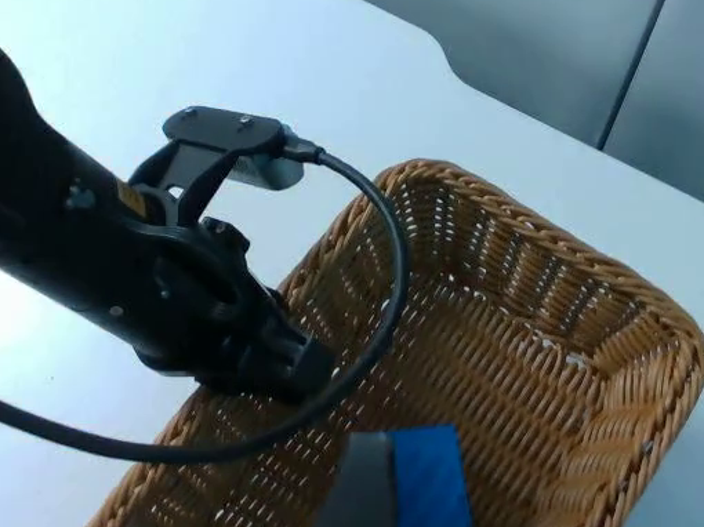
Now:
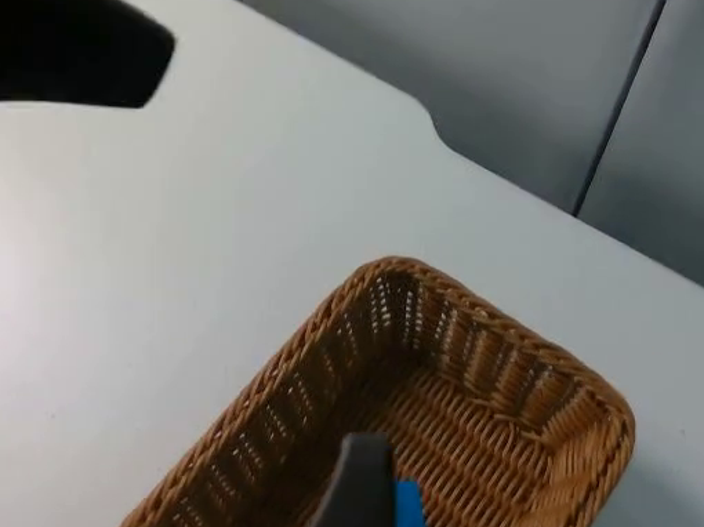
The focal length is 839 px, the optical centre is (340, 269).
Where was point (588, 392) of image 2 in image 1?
[652, 313]
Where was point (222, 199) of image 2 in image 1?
hidden
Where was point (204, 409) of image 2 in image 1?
hidden
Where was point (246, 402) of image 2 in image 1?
hidden
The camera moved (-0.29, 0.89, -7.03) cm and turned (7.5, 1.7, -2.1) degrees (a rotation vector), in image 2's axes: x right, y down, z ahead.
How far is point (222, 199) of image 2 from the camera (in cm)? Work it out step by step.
In image 1: hidden, so can't triangulate
Estimated depth ≈ 62.9 cm
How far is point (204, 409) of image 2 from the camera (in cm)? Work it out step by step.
In image 1: hidden, so can't triangulate
Estimated depth ≈ 53.6 cm
